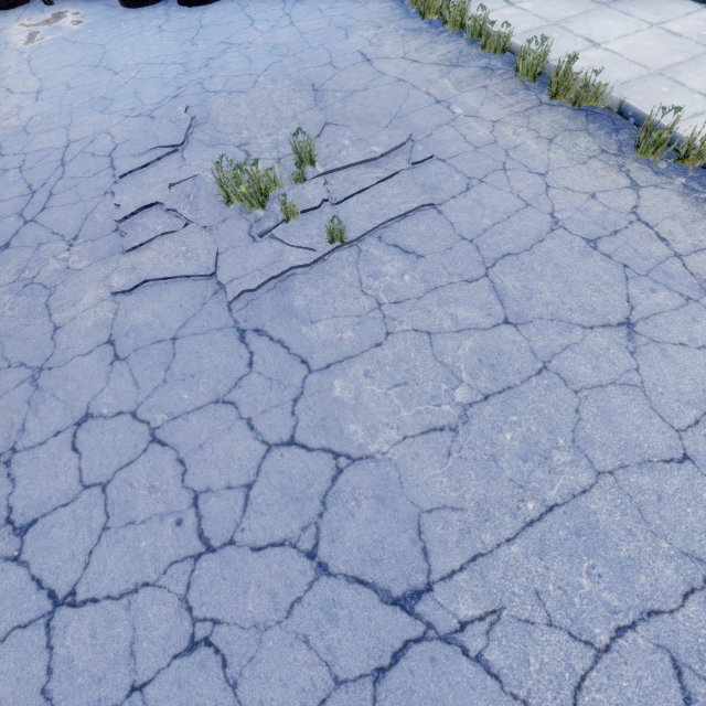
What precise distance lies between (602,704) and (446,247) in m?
3.27

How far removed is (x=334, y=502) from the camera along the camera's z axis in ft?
7.82

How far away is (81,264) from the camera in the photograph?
12.6 ft

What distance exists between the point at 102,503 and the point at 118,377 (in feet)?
3.41

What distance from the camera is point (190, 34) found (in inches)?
271

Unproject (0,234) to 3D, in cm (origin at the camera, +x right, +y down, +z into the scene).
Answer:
(-427, -144, 427)

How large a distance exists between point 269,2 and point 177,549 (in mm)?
9948

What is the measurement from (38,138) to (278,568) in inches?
280

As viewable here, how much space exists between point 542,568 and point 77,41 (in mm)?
11616

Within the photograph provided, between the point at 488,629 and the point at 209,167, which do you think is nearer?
the point at 488,629

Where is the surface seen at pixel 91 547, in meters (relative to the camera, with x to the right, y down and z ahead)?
(-1.78, 1.32, 2.40)

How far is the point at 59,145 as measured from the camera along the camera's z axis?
5.23 meters

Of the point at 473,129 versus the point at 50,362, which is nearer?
the point at 50,362

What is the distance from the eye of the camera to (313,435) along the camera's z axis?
2631 millimetres

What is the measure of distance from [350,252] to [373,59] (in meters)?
4.19

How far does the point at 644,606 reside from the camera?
195 centimetres

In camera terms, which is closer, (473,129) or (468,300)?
(468,300)

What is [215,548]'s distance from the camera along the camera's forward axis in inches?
91.1

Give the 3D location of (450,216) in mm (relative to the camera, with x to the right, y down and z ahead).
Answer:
(1006, -1404, 3637)

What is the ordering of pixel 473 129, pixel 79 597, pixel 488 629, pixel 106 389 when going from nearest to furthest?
pixel 488 629 → pixel 79 597 → pixel 106 389 → pixel 473 129

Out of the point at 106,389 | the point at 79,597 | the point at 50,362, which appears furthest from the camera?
the point at 50,362

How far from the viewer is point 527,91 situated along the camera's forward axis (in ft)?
15.3

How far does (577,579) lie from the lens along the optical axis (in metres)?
2.04
